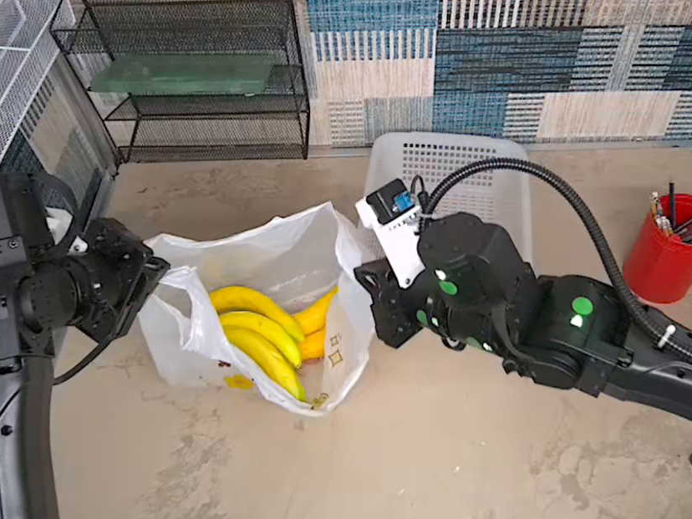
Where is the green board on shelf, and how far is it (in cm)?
(190, 75), 96.3 cm
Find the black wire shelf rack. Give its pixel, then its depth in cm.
(187, 37), 119.7 cm
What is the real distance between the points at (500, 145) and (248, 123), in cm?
48.1
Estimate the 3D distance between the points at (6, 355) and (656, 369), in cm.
43.3
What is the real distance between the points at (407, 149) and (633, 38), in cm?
43.6
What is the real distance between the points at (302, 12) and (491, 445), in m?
0.730
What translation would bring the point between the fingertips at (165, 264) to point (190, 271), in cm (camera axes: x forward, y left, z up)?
-0.3, -2.8, -0.7
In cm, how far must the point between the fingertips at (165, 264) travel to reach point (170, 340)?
8.8
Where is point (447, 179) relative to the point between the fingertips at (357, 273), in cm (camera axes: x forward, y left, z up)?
-12.7, -8.5, 9.4
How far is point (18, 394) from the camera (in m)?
0.393
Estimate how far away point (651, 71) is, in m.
1.154
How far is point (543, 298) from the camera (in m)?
0.515
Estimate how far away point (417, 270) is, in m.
0.598
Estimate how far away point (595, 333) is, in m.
0.476
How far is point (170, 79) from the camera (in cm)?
96.3
